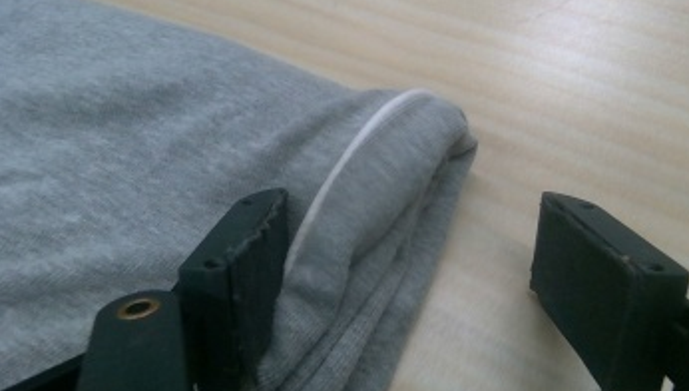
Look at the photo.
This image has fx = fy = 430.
d_depth(the point at (319, 12), the point at (476, 136)): 4.3 cm
depth at the point at (110, 114): 13.1 cm
far object the point at (218, 56) vs the point at (86, 262): The point at (218, 56)
camera depth of the point at (162, 182): 11.4 cm
the point at (614, 90) depth: 13.8 cm
the point at (614, 90) distance from the point at (218, 56): 12.9 cm
range the point at (319, 12) to the point at (86, 262): 12.8 cm
